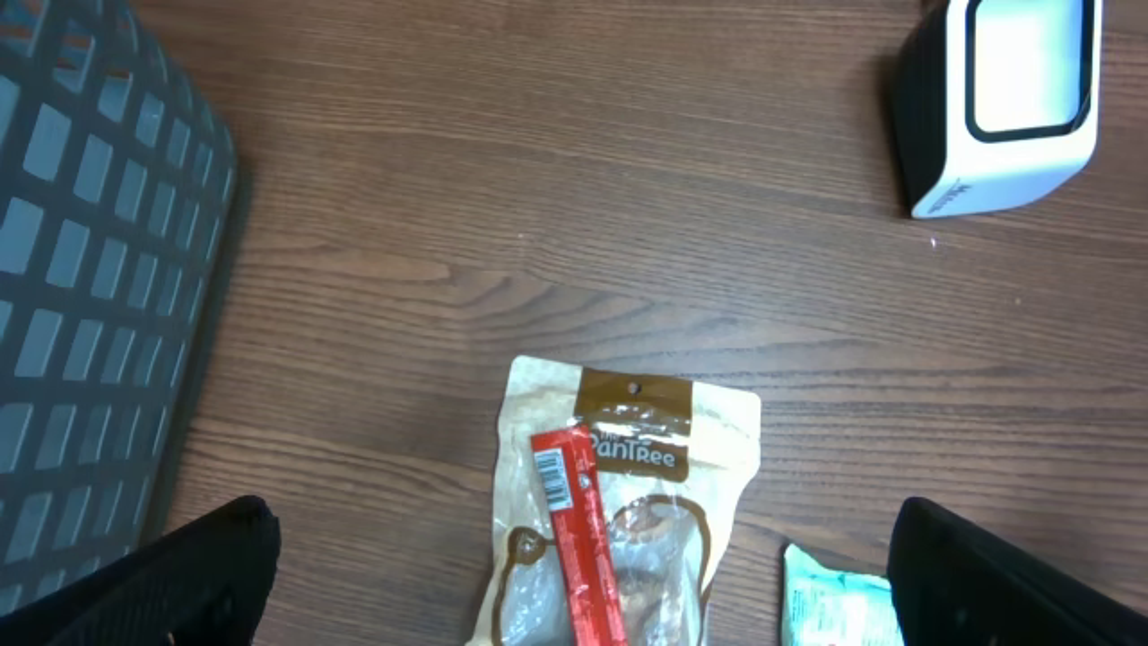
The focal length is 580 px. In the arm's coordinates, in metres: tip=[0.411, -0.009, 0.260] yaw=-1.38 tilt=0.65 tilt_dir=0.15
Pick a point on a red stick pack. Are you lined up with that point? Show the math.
Red stick pack: pixel (564, 449)
Spot straight below the gripper: (561, 468)
Error right in the picture ~ 0.001 m
Error up in the picture ~ 0.010 m
Picture right, in the arm's axes = (cos(yaw), sin(yaw)) = (cos(-1.38), sin(-1.38)) = (0.190, -0.982)
Picture up, in the arm's axes = (-sin(yaw), cos(yaw)) = (0.982, 0.190)
Move = error right * picture right + error up * picture up = 0.001 * (0.190, -0.982) + 0.010 * (0.982, 0.190) = (0.010, 0.001) m
New position = tip + move = (0.411, -0.009) + (0.010, 0.001) = (0.421, -0.008) m
Length of the move = sqrt(0.010**2 + 0.001**2) = 0.010 m
Lined up (within 0.02 m)? 0.010 < 0.02, so yes
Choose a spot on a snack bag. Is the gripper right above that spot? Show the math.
Snack bag: pixel (675, 427)
Spot straight below the gripper: (561, 468)
Error right in the picture ~ 0.067 m
Error up in the picture ~ 0.023 m
Picture right, in the arm's axes = (cos(yaw), sin(yaw)) = (cos(-1.38), sin(-1.38)) = (0.190, -0.982)
Picture up, in the arm's axes = (-sin(yaw), cos(yaw)) = (0.982, 0.190)
Move = error right * picture right + error up * picture up = 0.067 * (0.190, -0.982) + 0.023 * (0.982, 0.190) = (0.035, -0.061) m
New position = tip + move = (0.411, -0.009) + (0.035, -0.061) = (0.446, -0.070) m
Length of the move = sqrt(0.035**2 + (-0.061)**2) = 0.070 m
Lined up (within 0.02 m)? 0.070 >= 0.02, so no
